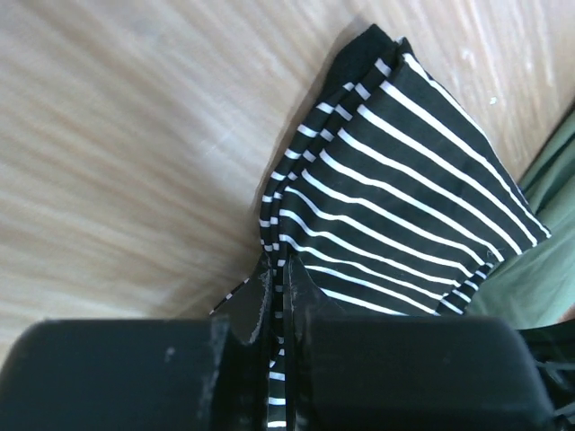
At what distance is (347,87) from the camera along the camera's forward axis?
0.411 feet

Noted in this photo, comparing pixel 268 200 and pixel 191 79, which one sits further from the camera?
pixel 268 200

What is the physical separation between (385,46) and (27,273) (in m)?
0.138

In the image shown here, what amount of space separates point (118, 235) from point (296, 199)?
6.4cm

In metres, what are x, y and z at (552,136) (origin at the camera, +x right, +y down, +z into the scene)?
(0.173, -0.053, 0.228)

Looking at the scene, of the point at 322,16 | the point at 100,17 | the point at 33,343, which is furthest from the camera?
the point at 322,16

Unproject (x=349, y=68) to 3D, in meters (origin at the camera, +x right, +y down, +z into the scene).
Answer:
(0.021, -0.052, 0.123)

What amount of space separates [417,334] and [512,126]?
0.705ft

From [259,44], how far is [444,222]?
0.124 meters

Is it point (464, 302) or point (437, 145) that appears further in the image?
point (464, 302)

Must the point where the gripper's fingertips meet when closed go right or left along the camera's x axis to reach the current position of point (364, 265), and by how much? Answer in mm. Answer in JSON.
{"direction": "right", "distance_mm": 40}

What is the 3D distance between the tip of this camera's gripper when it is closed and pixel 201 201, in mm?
45

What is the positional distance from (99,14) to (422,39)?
115 mm

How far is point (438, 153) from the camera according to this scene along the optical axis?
150 millimetres

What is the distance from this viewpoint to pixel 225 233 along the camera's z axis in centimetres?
13.5

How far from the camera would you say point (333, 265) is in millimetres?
163

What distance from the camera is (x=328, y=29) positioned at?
116 mm

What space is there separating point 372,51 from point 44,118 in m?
0.103

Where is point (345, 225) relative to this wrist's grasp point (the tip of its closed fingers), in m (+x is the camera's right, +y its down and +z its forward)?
(0.028, -0.015, 0.002)

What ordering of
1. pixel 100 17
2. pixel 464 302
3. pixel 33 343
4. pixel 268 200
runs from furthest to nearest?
1. pixel 464 302
2. pixel 268 200
3. pixel 100 17
4. pixel 33 343

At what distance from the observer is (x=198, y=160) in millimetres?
115

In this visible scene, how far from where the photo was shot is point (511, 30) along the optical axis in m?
0.163

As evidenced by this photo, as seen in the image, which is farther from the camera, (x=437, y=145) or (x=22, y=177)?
(x=437, y=145)

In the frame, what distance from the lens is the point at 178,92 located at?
0.335ft

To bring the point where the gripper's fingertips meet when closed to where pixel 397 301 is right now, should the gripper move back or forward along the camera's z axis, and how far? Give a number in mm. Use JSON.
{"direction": "forward", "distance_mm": 46}

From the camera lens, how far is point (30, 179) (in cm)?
9.3

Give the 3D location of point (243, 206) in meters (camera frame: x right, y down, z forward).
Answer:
(-0.017, -0.004, 0.133)
